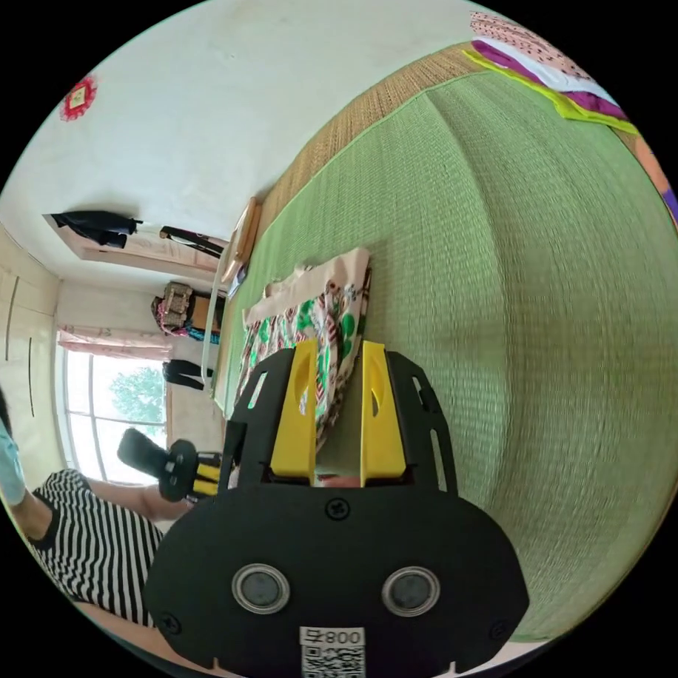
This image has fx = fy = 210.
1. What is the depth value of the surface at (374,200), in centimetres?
32.0 cm
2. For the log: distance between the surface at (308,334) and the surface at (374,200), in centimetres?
27.3 cm
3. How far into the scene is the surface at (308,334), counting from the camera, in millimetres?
387 mm
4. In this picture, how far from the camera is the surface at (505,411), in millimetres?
140 mm
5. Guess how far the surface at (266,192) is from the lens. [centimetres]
94.9 cm
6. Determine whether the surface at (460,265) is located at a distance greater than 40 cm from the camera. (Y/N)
N
